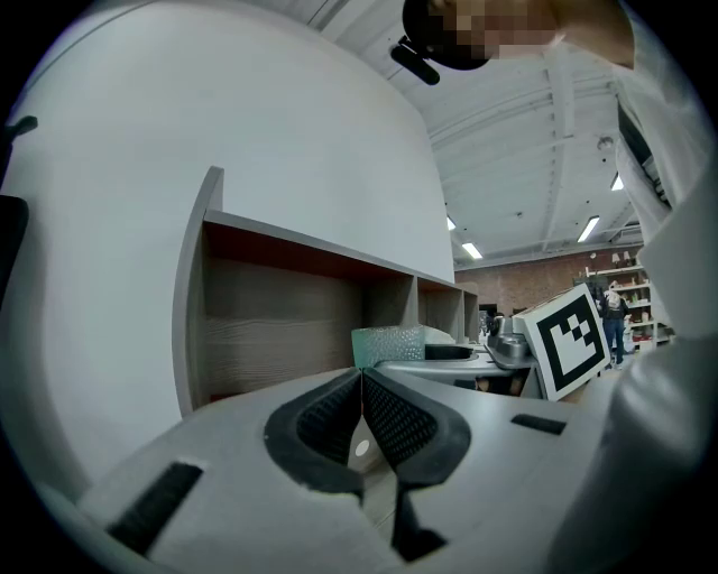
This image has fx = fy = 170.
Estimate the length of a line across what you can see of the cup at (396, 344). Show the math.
Physical span ≈ 7.6 cm
Opposite edges: (352, 349), (425, 342)
Span in pixels = √((425 - 352)² + (349 - 342)²) = 73 px
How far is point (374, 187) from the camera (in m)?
0.46
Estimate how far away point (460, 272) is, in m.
4.84
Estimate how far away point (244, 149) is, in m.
0.22
